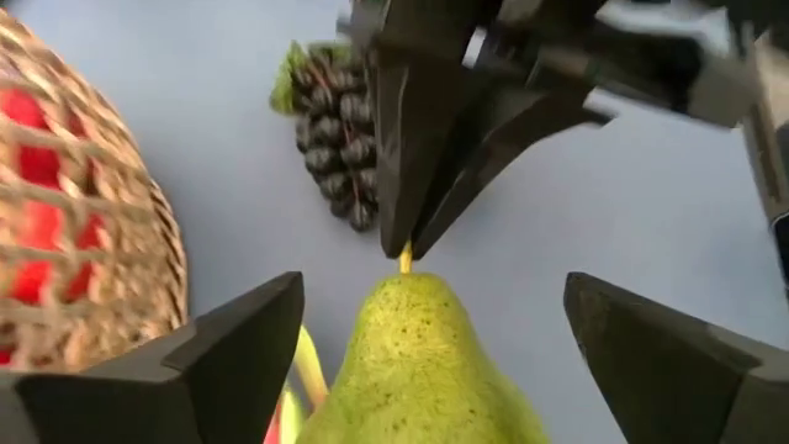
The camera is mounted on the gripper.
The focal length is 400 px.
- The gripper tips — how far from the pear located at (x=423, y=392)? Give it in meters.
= 0.026
